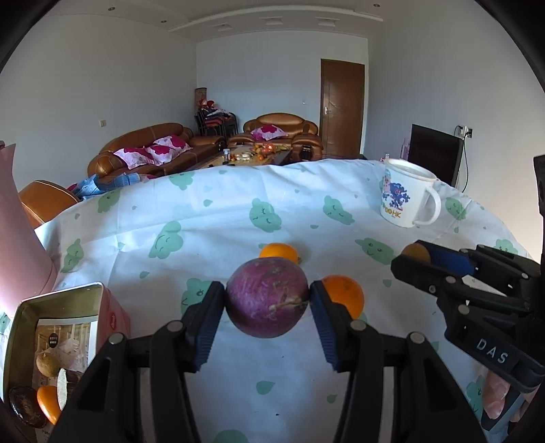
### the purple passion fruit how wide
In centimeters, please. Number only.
4.4

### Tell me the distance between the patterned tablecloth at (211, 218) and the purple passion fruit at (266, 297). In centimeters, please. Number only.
22.0

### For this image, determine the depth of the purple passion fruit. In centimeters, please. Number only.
9.7

